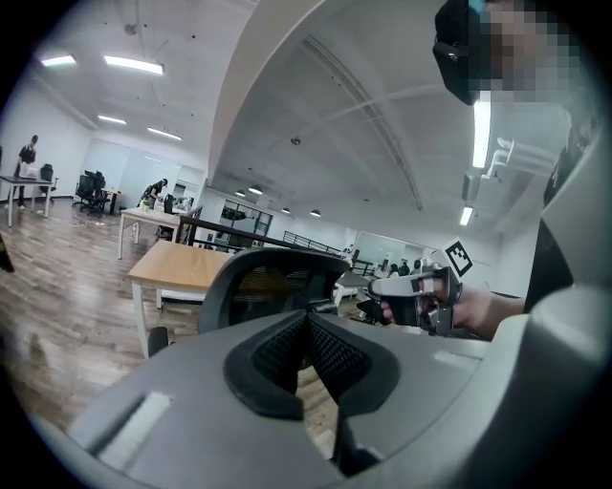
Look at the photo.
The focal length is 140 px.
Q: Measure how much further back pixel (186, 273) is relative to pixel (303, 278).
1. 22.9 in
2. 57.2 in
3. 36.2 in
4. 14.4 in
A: 1
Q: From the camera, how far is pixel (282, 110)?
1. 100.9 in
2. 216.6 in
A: 1
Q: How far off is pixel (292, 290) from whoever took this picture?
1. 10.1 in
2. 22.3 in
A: 1
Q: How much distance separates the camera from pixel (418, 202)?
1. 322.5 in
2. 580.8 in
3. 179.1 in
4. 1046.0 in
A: 3
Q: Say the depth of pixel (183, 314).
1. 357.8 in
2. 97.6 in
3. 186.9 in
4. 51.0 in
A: 4
